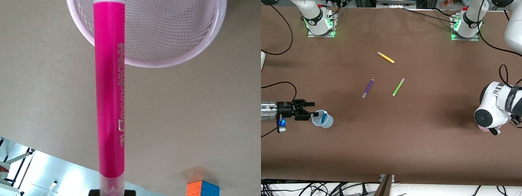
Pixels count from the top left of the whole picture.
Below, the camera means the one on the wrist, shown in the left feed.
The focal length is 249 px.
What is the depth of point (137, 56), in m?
0.17
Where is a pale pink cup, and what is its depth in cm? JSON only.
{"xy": [176, 37], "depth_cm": 17.2}
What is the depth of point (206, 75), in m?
0.30
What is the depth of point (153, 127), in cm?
43.5
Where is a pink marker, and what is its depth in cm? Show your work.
Pixel: (111, 95)
Endpoints: (97, 110), (123, 110)
Size in pixels = 123 − 97 = 26 px
Actual size ≈ 1.2 cm
Depth = focal length × actual size / size in pixels = 249 × 1.2 / 26 = 11.5 cm
